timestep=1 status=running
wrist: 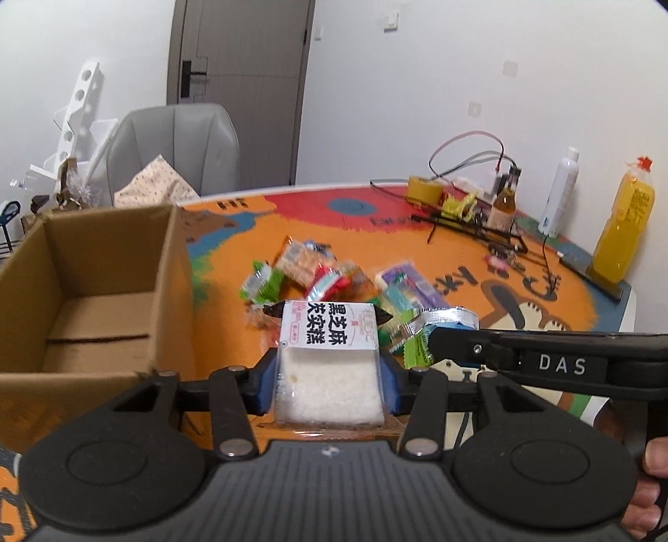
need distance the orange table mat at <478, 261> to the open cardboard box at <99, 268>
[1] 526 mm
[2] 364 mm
[1] 526 mm
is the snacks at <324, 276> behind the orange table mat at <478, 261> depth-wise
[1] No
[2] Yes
[1] No
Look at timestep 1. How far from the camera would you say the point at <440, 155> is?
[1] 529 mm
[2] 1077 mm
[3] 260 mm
[2] 1077 mm
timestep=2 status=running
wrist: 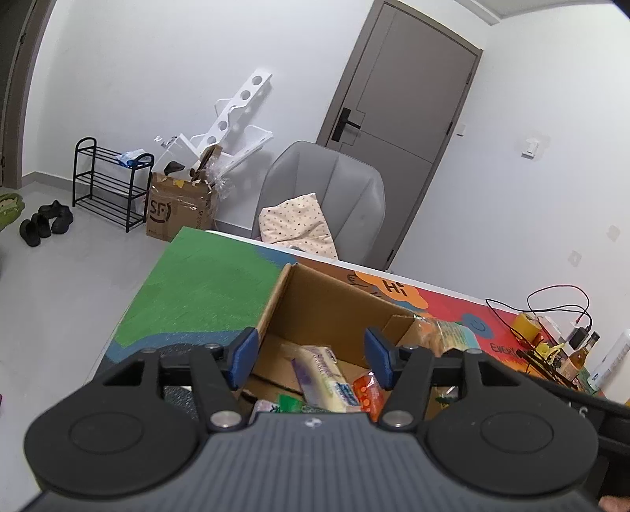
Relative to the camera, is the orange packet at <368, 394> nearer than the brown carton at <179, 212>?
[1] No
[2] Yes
[2] Yes
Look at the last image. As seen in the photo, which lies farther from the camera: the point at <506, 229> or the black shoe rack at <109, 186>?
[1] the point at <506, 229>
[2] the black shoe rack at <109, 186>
[2] the black shoe rack at <109, 186>
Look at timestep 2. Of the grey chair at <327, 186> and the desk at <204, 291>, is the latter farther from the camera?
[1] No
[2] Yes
[1] No
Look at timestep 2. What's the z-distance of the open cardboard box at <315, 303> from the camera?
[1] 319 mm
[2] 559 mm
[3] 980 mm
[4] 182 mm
[1] 319 mm
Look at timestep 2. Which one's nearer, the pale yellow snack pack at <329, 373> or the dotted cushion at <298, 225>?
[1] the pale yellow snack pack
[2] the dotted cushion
[1] the pale yellow snack pack
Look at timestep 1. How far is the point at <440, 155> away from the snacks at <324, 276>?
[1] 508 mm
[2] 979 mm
[2] 979 mm
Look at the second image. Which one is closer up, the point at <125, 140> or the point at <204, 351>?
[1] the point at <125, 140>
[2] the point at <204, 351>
[2] the point at <204, 351>
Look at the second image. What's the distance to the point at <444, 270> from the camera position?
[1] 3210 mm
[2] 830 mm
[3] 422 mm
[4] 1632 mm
[4] 1632 mm
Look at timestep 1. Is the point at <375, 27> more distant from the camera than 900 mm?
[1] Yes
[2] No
[1] Yes
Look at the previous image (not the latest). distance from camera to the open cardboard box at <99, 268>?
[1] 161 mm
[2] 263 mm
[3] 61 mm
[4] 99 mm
[2] 263 mm
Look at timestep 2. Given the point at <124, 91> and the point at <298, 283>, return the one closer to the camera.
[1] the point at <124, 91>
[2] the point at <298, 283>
[2] the point at <298, 283>
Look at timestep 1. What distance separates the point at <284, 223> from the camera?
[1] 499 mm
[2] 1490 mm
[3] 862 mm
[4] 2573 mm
[1] 499 mm
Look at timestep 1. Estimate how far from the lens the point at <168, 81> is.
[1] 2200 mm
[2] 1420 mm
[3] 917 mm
[2] 1420 mm
